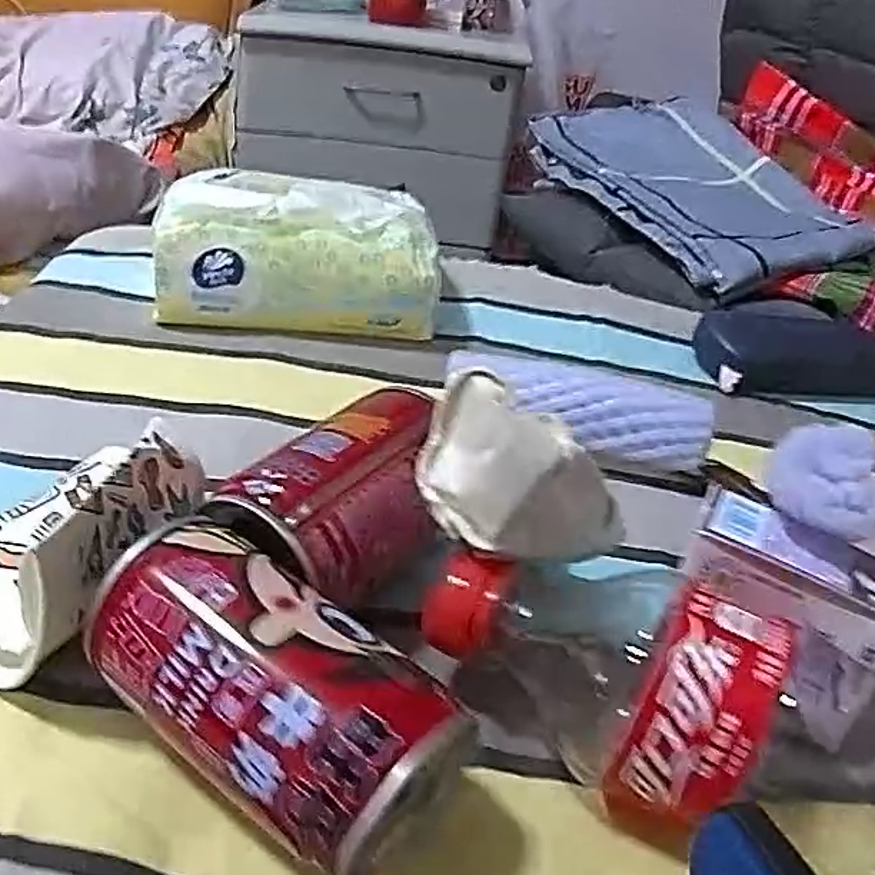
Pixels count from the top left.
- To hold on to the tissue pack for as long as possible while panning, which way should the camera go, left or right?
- Left
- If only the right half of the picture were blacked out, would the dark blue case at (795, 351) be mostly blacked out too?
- Yes
